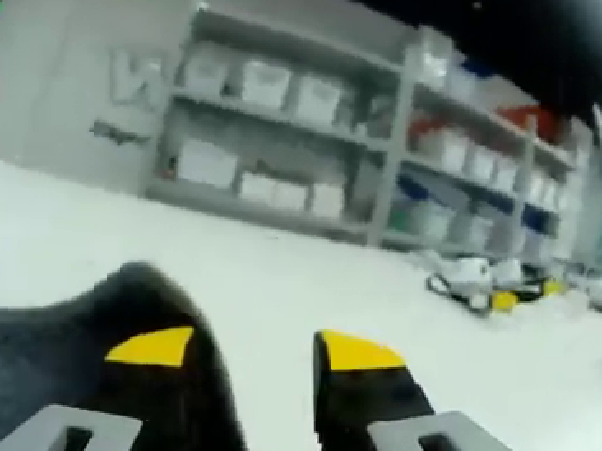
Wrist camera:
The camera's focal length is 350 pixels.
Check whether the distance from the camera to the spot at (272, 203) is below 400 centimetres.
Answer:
Yep.
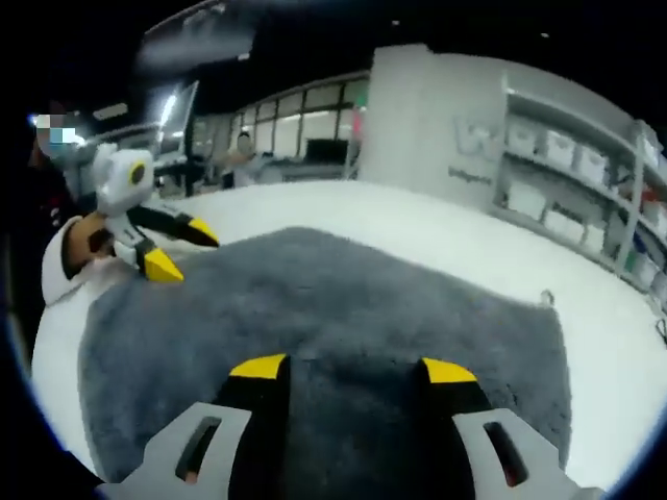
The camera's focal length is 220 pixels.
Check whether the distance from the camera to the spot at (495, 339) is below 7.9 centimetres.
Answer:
Nope.
